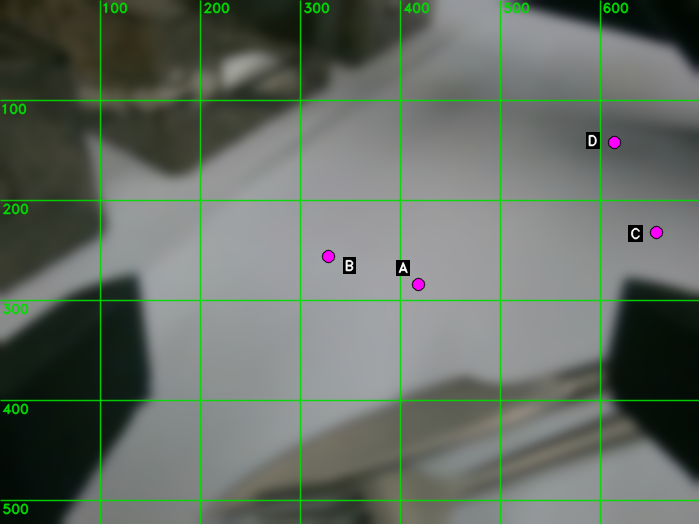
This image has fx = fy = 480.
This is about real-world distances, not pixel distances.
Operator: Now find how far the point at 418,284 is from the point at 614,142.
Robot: 217 millimetres
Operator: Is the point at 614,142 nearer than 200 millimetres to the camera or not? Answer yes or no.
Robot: No
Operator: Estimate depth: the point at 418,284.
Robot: 215 millimetres
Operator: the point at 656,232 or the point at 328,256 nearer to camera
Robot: The point at 328,256
